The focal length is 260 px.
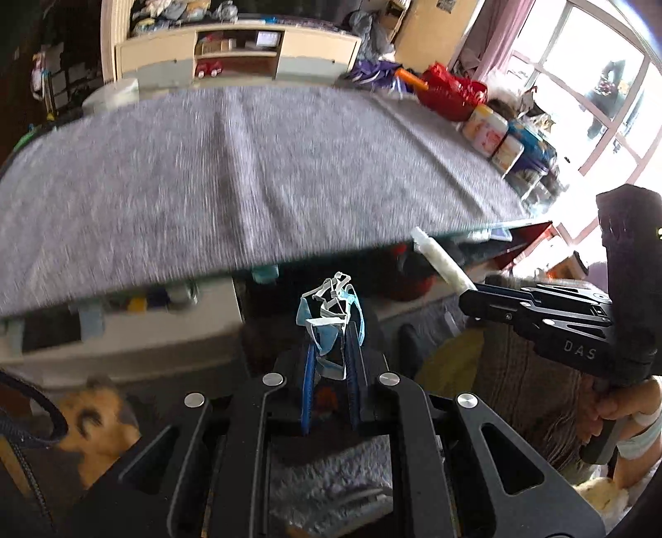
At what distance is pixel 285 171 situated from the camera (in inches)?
9.63

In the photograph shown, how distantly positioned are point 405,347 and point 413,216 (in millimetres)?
420

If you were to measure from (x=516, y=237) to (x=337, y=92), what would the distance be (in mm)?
647

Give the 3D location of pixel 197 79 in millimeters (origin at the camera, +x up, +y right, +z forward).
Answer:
(1123, -810, 1058)

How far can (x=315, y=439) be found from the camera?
0.25 meters

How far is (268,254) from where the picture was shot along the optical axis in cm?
18.5

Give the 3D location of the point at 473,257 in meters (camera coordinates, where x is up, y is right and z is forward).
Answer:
(0.024, 0.355, 0.573)

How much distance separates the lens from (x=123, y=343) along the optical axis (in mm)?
241

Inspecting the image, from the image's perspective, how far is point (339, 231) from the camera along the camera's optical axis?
216mm

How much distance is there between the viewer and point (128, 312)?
0.26 meters

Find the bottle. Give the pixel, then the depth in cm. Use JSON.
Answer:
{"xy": [440, 260], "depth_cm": 17.5}

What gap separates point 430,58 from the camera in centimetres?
131.3

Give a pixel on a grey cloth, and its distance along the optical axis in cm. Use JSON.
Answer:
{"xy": [248, 165], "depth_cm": 23.7}

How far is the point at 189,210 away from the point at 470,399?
223 mm

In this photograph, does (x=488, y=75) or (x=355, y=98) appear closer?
(x=355, y=98)

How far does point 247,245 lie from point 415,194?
0.657 ft

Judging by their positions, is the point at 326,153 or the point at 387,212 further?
the point at 326,153

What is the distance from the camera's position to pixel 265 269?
184mm

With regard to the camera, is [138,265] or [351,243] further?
[351,243]
